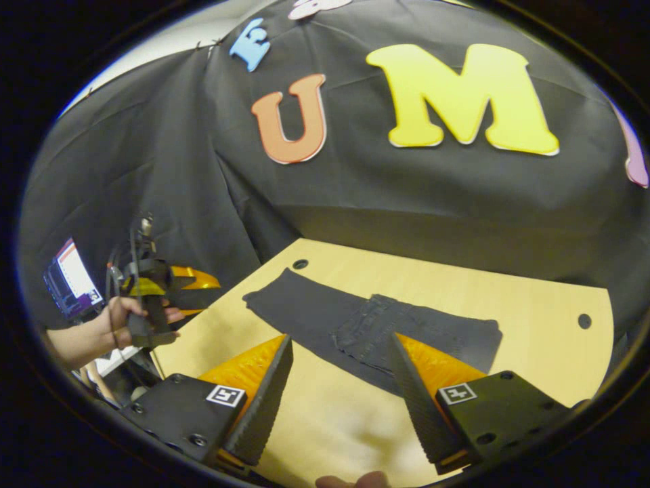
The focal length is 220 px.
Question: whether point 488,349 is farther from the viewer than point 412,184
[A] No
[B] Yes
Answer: A

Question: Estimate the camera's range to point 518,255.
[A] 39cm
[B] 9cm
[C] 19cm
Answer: A

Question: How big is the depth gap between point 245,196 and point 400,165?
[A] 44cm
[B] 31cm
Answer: A

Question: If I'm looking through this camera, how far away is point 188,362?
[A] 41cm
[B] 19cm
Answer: A

